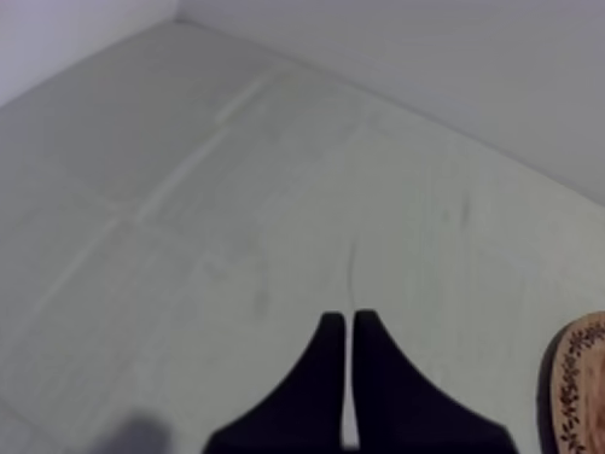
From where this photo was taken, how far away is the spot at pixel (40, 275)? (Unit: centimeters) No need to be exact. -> around 33 cm
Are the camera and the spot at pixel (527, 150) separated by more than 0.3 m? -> yes
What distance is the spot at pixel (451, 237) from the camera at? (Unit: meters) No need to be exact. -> around 0.46 m
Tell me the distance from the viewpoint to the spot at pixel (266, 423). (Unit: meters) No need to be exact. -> around 0.07 m
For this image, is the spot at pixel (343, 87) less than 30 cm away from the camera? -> no
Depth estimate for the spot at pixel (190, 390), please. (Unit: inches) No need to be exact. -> around 11 in
